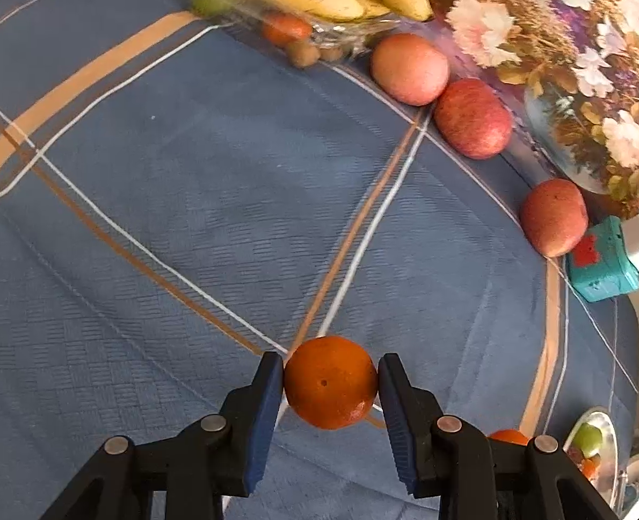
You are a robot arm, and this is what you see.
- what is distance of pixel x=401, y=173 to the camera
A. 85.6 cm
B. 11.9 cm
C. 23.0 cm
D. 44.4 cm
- C. 23.0 cm
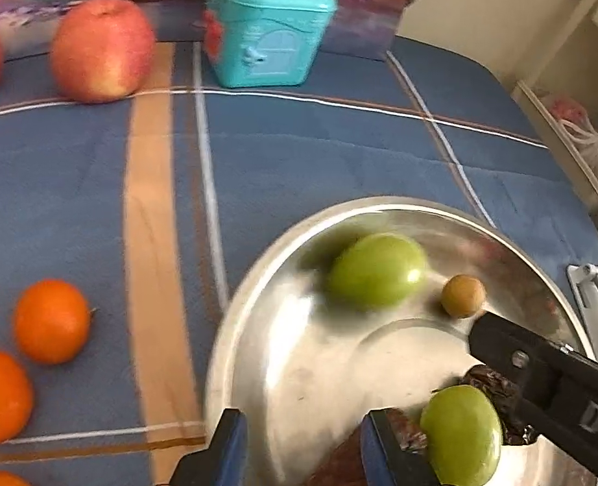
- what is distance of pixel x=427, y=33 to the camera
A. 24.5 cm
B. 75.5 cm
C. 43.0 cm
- C. 43.0 cm
